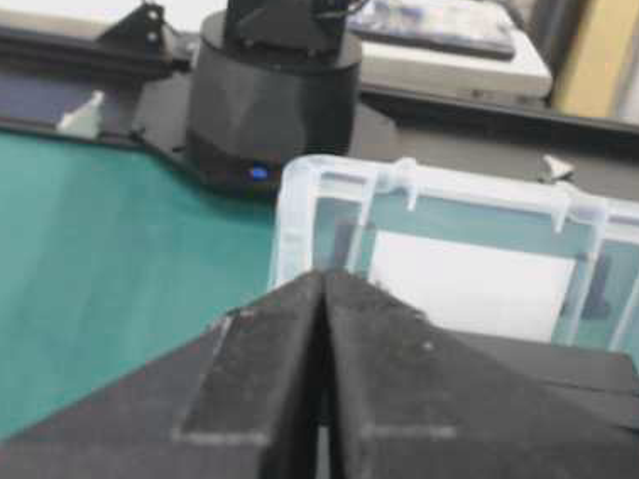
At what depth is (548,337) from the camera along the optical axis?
20.82 inches

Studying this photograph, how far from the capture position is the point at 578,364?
0.467 meters

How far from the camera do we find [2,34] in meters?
0.872

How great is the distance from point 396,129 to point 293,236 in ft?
1.416

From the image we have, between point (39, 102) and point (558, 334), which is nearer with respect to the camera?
point (558, 334)

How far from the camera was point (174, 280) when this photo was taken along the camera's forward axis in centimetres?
66.6

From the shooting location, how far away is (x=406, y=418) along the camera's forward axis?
0.096 meters

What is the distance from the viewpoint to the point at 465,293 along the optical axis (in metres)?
0.522

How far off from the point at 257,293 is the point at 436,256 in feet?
0.623

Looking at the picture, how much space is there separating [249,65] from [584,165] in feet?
1.002

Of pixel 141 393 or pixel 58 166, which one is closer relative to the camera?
pixel 141 393

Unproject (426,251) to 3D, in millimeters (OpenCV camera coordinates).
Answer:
(50, 6, 514)

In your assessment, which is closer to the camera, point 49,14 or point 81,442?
point 81,442

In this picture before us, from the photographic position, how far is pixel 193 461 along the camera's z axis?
8.7 centimetres

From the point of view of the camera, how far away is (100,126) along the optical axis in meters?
0.801

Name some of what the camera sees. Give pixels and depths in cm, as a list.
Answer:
- case (303, 193): 48.3 cm

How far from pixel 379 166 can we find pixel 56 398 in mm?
206

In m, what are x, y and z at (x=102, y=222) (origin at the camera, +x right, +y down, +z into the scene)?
(-0.140, -0.011, 0.710)
